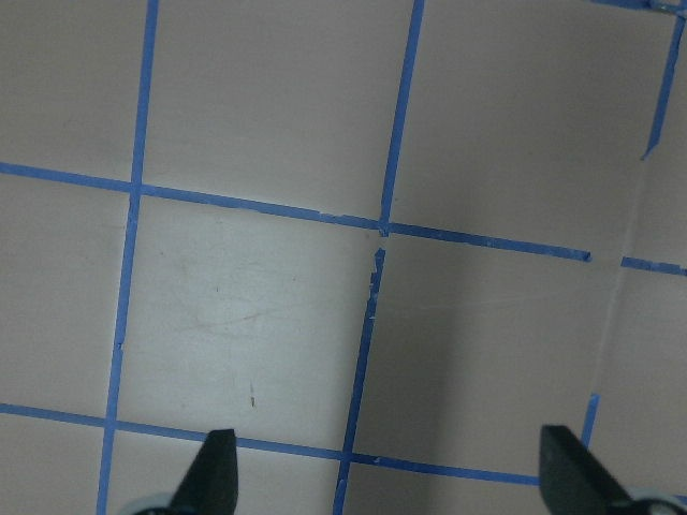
**In three-dimensional space, how far apart are the surface at (502, 414) and the surface at (664, 135)?
(A) 3 cm
(B) 7 cm
(C) 31 cm
(D) 15 cm**
(C) 31 cm

**does the camera sit more than 100 cm from the surface at (664, 135)
(A) No
(B) Yes**
(A) No

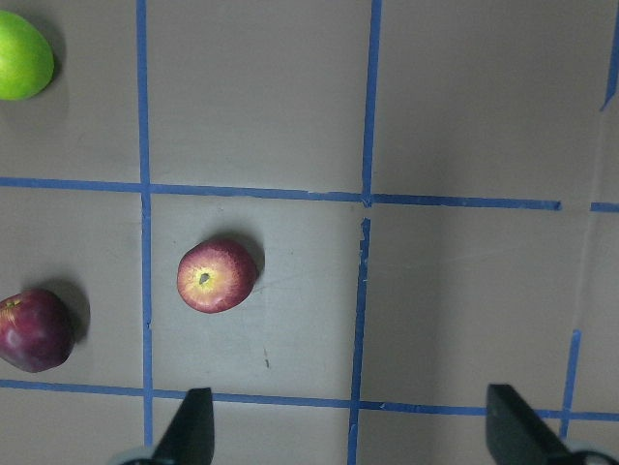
**In three-dimensional space, how far apart are the surface at (166, 322) and the surface at (120, 360)?
(A) 7 cm
(B) 4 cm**
(A) 7 cm

**does the camera sit more than 21 cm from the surface at (400, 44)
(A) Yes
(B) No**
(A) Yes

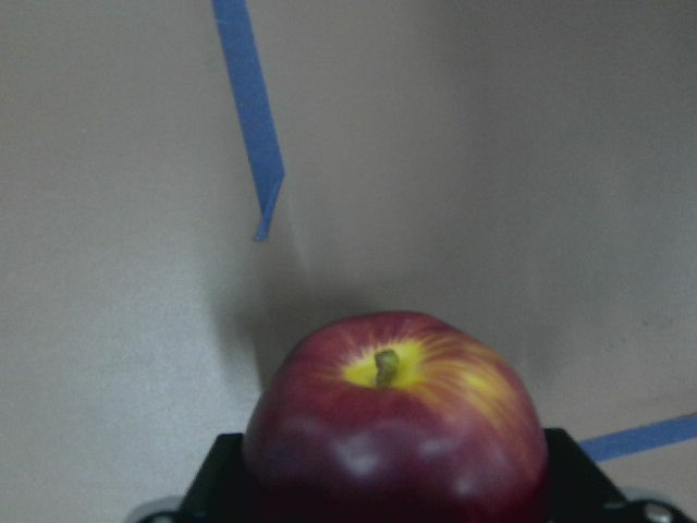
**In three-dimensional space, how far apart are the surface at (294, 221) and the surface at (272, 331)?
(A) 2 cm
(B) 7 cm
(C) 4 cm
(D) 13 cm**
(C) 4 cm

**does the camera sit more than 8 cm from the surface at (272, 331)
(A) No
(B) Yes**
(B) Yes

